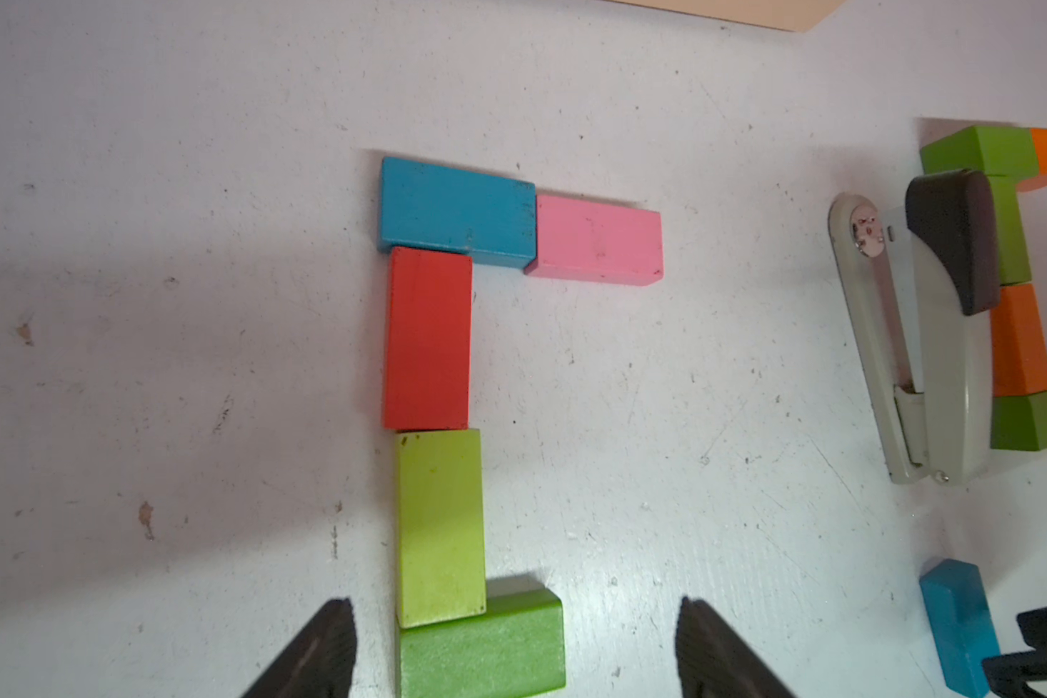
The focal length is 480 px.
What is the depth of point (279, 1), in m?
0.173
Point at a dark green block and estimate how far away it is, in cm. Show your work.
Pixel: (480, 662)
Edge pixels: (398, 671), (563, 627)
Size in pixels = √((563 - 398)² + (671 - 627)²) = 171 px
Physical size ≈ 5.9 cm
Distance = focal length × physical size / size in pixels = 480 × 5.9 / 171 = 16.6 cm
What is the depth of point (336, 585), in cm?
16.2
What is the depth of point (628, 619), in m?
0.198
